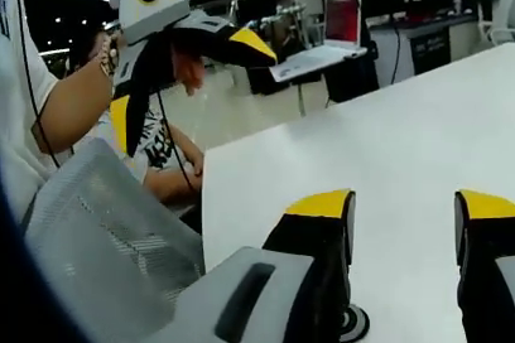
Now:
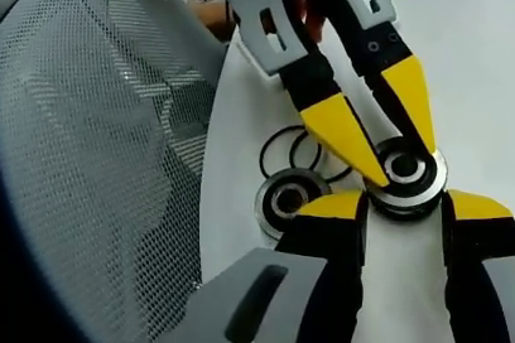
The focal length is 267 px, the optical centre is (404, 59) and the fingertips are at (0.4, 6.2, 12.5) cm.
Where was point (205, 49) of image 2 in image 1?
[183, 236]
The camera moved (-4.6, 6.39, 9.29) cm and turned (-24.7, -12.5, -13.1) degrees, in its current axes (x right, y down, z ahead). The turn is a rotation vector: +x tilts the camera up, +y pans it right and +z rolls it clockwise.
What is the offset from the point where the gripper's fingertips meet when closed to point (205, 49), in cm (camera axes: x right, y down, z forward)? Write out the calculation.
In image 1: (183, 236)
Lens distortion: too large to triangulate
Estimated depth ~ 22.4 cm
Right of the camera ~ -21.0 cm
Down from the camera ~ -1.0 cm
From the fingertips = (right, down, depth) - fingertips = (-21.0, -1.0, 22.4) - (0.4, 6.2, 12.5) = (-21.4, -7.2, 9.9) cm
Between the fingers? no
